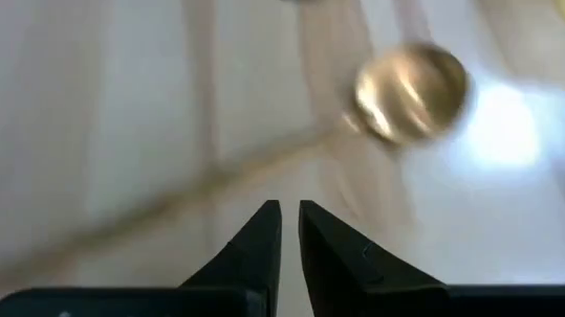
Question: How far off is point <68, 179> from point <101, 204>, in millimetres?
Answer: 14 millimetres

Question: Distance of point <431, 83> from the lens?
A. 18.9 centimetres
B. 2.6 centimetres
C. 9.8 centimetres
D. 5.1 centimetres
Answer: A

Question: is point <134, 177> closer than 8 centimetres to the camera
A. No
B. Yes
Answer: A

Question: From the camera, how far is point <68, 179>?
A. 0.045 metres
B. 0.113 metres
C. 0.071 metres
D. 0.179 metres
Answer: B

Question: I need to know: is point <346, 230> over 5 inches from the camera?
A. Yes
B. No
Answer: B

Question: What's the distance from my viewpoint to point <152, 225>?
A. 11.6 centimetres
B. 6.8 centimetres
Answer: A

